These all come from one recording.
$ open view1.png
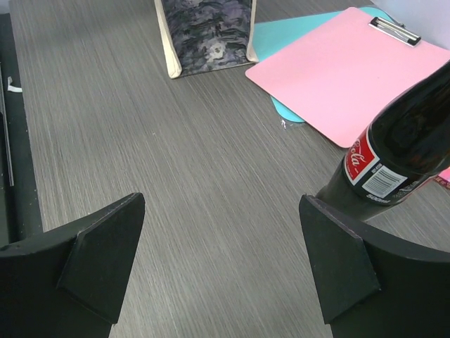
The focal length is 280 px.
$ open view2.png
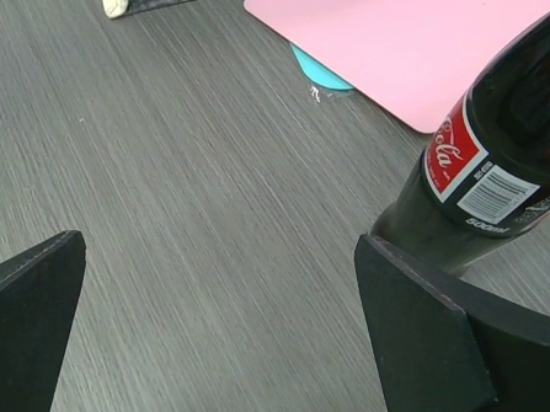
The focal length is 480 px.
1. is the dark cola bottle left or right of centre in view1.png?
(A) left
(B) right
B
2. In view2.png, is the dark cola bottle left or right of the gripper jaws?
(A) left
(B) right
B
